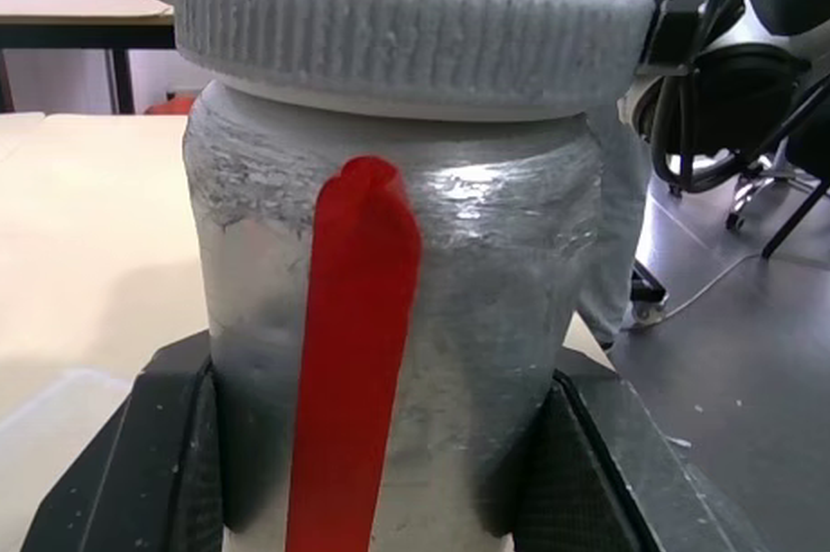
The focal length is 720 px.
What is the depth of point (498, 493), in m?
0.082
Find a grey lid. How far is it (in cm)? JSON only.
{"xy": [345, 26], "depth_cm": 5.9}
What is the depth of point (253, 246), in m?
0.069
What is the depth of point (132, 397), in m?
0.077
